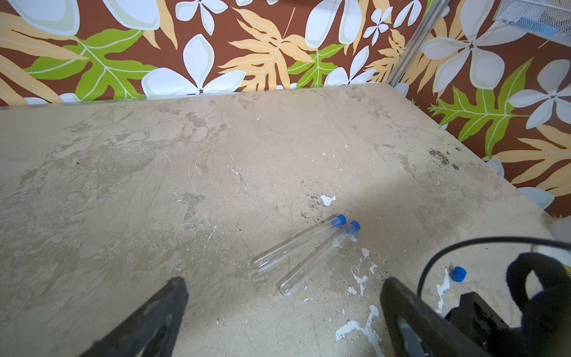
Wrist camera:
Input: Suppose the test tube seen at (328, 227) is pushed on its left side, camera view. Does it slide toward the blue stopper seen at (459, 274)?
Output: yes
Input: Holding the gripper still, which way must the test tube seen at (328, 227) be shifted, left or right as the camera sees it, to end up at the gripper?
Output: left
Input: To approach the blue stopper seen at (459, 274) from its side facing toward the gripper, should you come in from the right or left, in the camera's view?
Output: left
